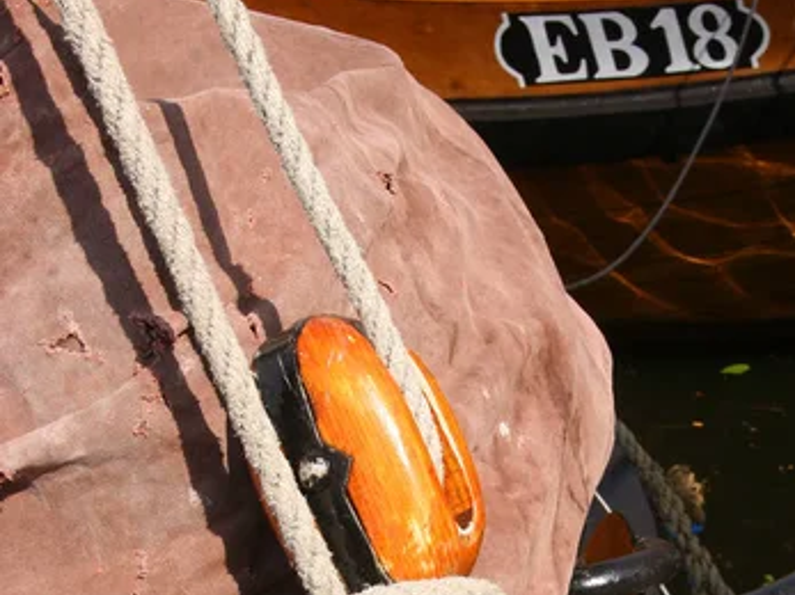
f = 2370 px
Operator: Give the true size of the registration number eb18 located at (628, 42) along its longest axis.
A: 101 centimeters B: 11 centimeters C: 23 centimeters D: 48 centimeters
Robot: D
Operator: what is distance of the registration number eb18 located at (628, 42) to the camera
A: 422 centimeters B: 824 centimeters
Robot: A
